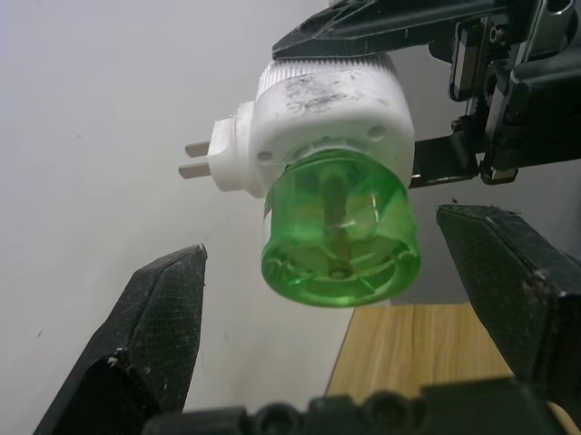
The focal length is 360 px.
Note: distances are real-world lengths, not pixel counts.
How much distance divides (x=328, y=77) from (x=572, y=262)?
7.4 centimetres

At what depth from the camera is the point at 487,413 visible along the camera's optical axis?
5.2cm

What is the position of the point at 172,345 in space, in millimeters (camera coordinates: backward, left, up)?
(-74, 25, -27)

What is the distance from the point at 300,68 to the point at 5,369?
178 mm

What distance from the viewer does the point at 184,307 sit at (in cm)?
8.3

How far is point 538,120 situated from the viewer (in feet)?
0.380

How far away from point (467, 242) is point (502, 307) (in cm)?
1.9

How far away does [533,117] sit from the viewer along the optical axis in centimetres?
11.5

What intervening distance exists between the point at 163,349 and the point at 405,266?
62 millimetres

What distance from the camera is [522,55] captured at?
0.111 meters

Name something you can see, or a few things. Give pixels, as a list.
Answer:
- bottle (340, 231)

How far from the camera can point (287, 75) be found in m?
0.105

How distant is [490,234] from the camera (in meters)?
0.078

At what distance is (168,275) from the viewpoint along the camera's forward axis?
0.268ft

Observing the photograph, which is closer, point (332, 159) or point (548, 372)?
point (548, 372)

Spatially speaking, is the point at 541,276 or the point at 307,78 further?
the point at 307,78

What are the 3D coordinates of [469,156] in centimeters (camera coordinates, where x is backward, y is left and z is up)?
(-14.8, -7.5, 2.5)
